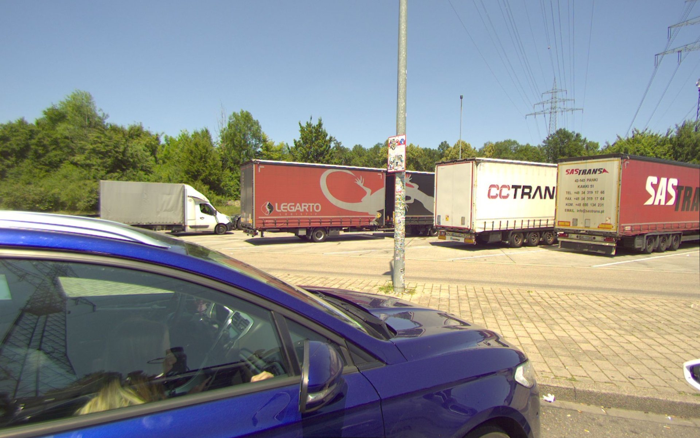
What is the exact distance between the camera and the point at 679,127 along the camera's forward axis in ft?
122

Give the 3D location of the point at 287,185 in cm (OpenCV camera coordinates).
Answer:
(-329, -176, 1817)

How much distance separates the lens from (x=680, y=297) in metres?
6.20

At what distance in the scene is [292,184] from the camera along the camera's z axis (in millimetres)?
18261

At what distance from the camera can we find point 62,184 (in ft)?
112

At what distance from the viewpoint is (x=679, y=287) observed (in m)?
7.91

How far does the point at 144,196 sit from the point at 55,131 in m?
32.2

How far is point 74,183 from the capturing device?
29.0 metres

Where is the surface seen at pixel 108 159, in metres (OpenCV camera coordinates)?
(-24.25, -5.93, 35.68)

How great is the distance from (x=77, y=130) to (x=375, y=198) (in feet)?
129

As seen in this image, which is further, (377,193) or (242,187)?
(377,193)

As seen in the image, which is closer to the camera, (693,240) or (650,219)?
(650,219)

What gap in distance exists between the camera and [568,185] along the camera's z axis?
15.8m

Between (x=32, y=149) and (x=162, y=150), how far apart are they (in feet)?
39.9

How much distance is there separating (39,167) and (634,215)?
51.2m

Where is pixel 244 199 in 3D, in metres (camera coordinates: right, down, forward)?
(-5.50, -1.07, 18.23)

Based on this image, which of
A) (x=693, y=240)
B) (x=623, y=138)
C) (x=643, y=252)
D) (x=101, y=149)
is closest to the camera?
(x=643, y=252)

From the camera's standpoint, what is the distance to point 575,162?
15557 millimetres

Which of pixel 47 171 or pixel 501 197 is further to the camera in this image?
pixel 47 171

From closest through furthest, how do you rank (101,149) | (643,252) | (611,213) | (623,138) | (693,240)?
(611,213) < (643,252) < (693,240) < (101,149) < (623,138)

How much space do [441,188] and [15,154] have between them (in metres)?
44.6

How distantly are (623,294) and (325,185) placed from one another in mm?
14594

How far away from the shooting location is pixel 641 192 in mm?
15346
